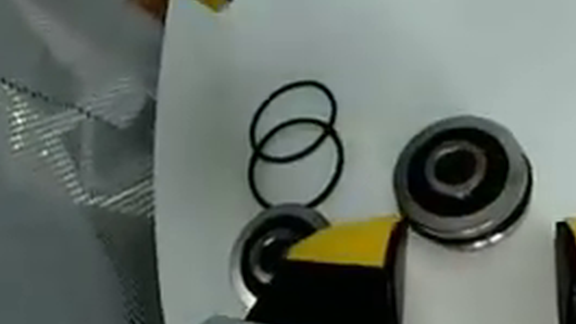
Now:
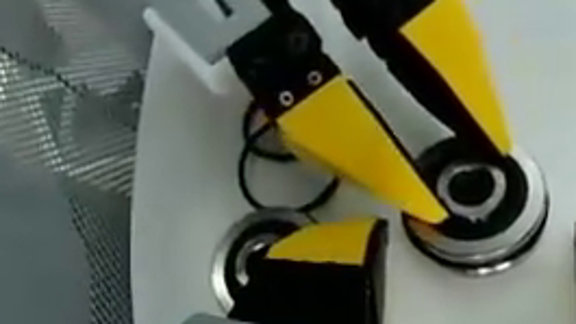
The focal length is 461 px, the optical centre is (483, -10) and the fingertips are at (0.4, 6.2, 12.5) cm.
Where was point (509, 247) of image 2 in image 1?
[497, 219]
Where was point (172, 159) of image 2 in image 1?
[186, 171]
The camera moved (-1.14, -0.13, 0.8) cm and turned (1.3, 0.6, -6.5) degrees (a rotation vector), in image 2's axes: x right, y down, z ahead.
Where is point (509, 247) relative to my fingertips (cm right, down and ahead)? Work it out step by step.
Match in image 1: (497, 219)
Lens distortion: too large to triangulate
Estimated depth ≈ 10.6 cm
Right of the camera ≈ 0.7 cm
Down from the camera ≈ 6.6 cm
From the fingertips = (right, down, depth) - fingertips = (0.7, 6.6, 10.6) - (0.4, 6.2, 12.5) = (0.3, 0.4, -1.9) cm
Between the fingers? yes
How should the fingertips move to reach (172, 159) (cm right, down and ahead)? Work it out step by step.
Match in image 1: (186, 171)
Lens distortion: too large to triangulate
Estimated depth ≈ 15.0 cm
Right of the camera ≈ -12.9 cm
Down from the camera ≈ 7.0 cm
From the fingertips = (right, down, depth) - fingertips = (-12.9, 7.0, 15.0) - (0.4, 6.2, 12.5) = (-13.3, 0.8, 2.5) cm
Between the fingers? no
